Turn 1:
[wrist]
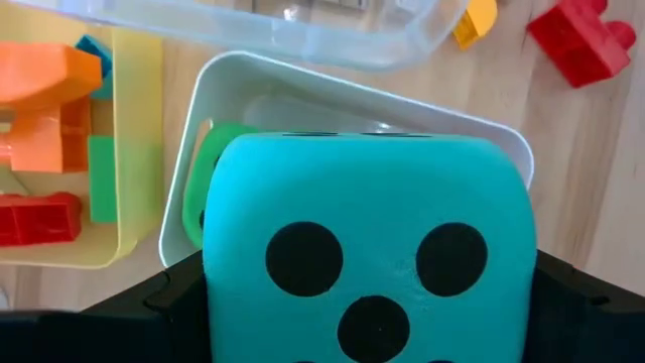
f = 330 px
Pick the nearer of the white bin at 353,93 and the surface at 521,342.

the surface at 521,342

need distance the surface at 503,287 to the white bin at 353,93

0.148 m

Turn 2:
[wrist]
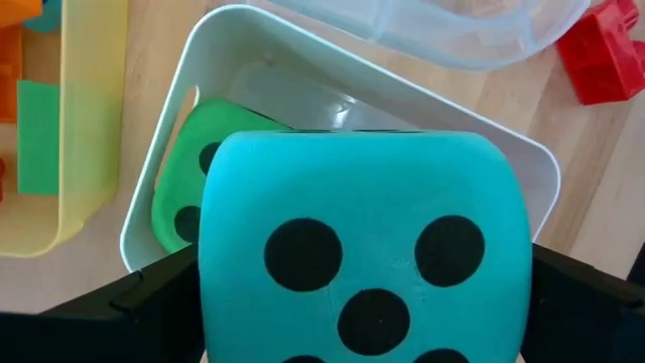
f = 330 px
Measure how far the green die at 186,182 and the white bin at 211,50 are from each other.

0.064 m

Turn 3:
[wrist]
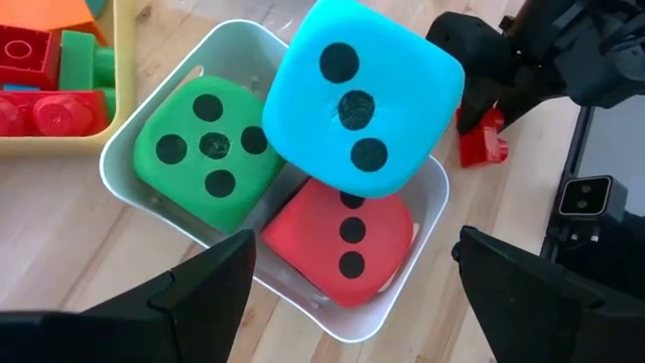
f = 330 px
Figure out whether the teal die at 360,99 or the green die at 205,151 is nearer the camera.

the teal die

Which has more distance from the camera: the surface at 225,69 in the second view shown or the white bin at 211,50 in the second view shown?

the surface at 225,69 in the second view shown

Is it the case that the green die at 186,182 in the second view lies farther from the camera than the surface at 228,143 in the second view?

yes

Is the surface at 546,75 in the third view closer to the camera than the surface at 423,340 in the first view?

no

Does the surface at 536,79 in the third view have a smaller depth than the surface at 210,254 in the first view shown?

no

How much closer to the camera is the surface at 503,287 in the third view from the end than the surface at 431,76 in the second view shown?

0.160 m

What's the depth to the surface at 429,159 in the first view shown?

0.068 m

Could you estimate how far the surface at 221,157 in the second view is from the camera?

0.072 m

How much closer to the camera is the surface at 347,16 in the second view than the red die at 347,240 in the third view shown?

0.127 m

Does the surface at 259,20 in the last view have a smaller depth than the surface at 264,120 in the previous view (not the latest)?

no

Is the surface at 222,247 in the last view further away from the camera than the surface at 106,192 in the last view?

no

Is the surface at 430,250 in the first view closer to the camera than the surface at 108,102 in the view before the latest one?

yes

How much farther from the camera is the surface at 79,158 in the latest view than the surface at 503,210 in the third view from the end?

0.180 m

